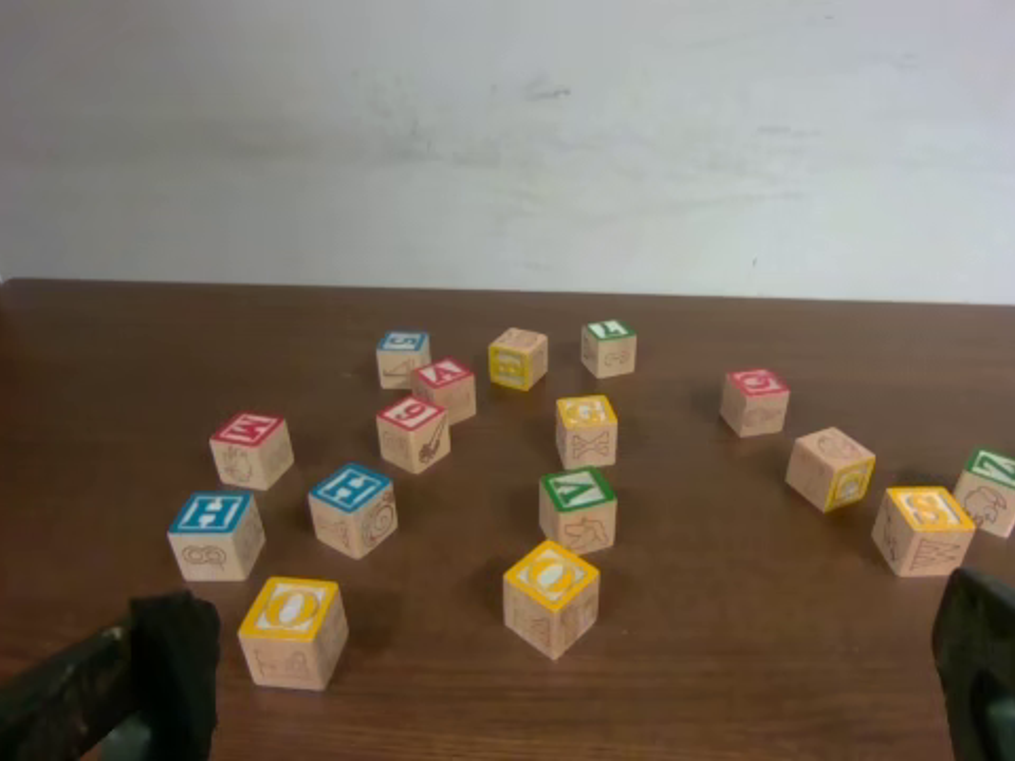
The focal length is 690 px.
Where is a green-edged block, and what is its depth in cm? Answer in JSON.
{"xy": [580, 489], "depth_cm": 34.2}
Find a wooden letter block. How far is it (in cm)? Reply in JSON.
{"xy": [218, 537], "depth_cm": 31.0}
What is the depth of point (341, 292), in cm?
63.4
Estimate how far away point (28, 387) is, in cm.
48.6
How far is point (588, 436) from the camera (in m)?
0.400
